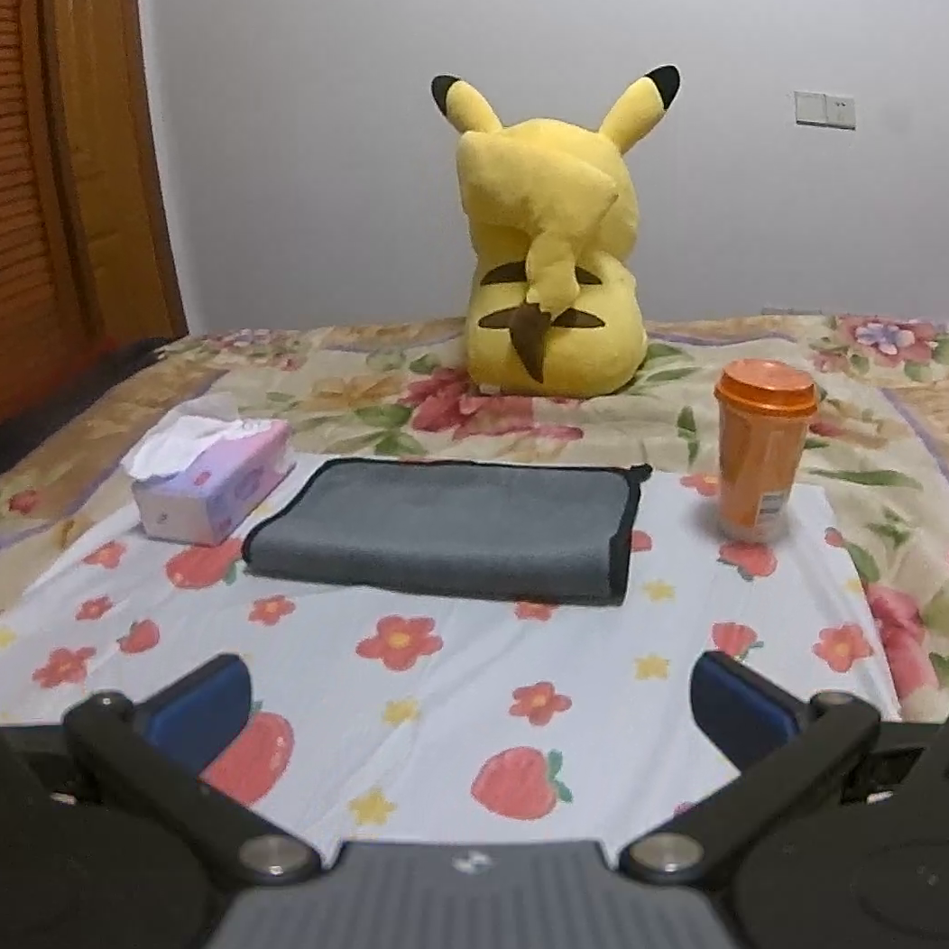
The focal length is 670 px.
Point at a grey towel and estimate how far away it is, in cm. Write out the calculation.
Location: (448, 526)
Endpoints: (260, 525), (630, 535)
Apparent span = sqrt((630 - 260)^2 + (535 - 525)^2) = 370 px
True span ≈ 30.1 cm
Depth = focal length * true span / apparent span = 670 * 30.1 / 370 = 54.5 cm
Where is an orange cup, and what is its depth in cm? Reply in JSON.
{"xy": [769, 400], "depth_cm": 45.0}
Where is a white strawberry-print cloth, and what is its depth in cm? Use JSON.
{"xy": [403, 718], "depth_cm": 38.2}
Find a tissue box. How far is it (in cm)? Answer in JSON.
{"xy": [198, 506], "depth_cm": 54.5}
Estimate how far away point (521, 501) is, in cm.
57.9
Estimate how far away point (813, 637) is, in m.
0.41
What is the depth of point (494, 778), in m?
0.34
